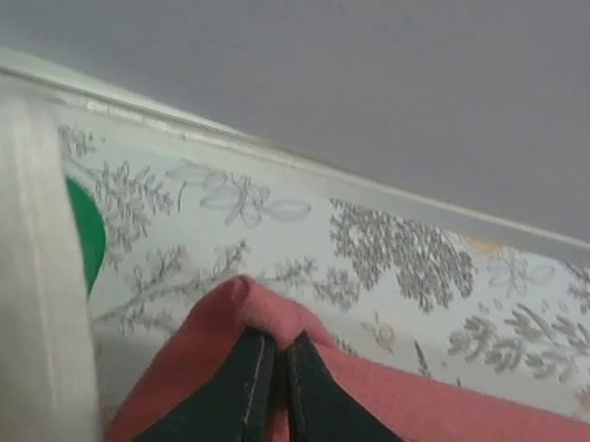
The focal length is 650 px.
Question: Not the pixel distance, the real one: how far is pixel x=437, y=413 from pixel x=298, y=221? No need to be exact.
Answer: They're about 5 inches apart.

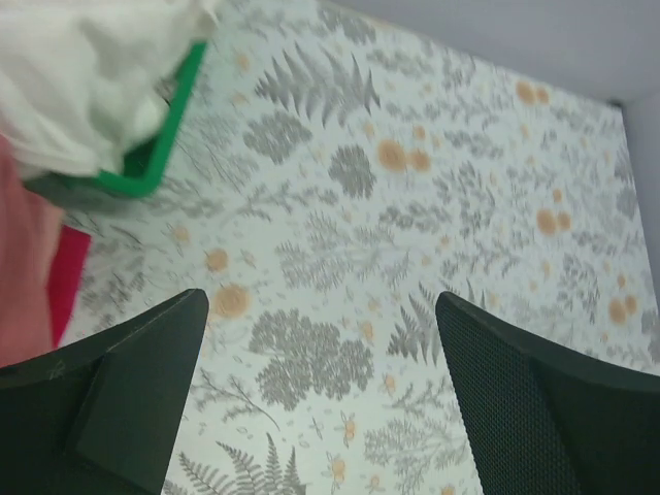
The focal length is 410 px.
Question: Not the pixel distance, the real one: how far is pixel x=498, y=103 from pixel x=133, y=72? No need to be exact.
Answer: They're about 19 inches apart.

